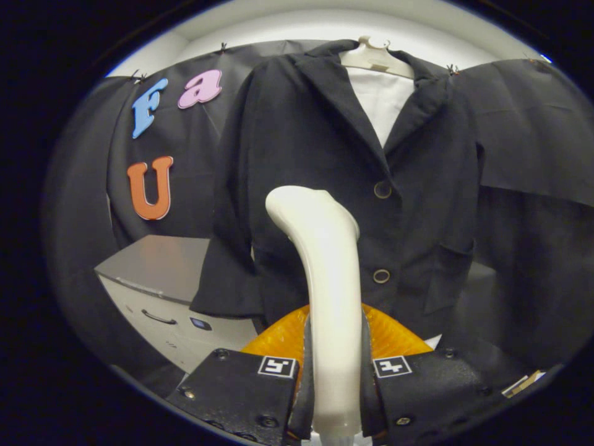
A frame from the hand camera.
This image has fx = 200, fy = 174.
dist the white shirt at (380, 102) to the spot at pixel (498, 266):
34.2 inches
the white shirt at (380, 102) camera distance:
8.4 inches
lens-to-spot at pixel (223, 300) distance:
9.7 inches
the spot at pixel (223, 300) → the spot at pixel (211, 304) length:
0.8 inches
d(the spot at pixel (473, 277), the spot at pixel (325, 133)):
36.8 inches
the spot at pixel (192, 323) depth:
11.0 inches
